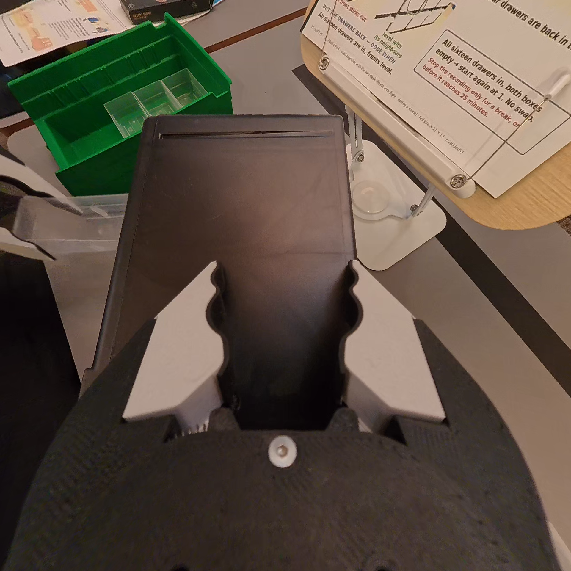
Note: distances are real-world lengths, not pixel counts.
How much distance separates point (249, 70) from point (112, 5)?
0.37 m

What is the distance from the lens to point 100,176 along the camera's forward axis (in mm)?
355

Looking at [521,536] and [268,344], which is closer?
[521,536]

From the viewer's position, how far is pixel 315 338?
5.41 inches

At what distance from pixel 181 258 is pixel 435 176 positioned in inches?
9.27

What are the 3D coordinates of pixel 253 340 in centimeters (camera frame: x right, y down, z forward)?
(-1.8, 3.2, 13.8)

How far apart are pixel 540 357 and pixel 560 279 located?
0.426 feet

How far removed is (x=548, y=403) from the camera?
31.7cm

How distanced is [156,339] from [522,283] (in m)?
0.49

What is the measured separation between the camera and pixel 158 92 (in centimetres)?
46.0

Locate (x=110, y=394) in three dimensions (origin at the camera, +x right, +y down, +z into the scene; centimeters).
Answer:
(-4.6, 2.9, 6.4)

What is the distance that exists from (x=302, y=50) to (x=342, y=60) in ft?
0.21

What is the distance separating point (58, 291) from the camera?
37.7 centimetres

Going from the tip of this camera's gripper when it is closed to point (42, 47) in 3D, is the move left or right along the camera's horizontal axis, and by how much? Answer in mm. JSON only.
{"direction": "left", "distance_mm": 472}

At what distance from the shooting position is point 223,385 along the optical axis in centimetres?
7.2

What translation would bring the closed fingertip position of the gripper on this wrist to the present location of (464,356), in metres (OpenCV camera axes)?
(0.251, 0.115, 0.185)

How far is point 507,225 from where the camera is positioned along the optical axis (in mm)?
215

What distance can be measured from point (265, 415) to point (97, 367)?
99 mm

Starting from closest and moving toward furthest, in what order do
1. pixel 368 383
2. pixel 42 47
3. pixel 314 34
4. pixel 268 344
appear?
pixel 368 383 → pixel 268 344 → pixel 314 34 → pixel 42 47

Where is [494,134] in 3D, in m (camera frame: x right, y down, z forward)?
(0.179, -0.129, 0.205)

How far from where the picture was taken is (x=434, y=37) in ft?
0.71

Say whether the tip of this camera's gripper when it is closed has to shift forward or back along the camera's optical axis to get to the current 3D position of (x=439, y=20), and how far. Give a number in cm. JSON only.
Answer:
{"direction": "forward", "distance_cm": 5.9}

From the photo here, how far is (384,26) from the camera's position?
9.23 inches

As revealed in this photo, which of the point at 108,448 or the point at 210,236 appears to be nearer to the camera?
the point at 108,448

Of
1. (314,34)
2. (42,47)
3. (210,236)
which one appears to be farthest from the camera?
(42,47)

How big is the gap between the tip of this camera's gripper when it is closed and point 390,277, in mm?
275

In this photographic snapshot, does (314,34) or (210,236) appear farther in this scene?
(314,34)
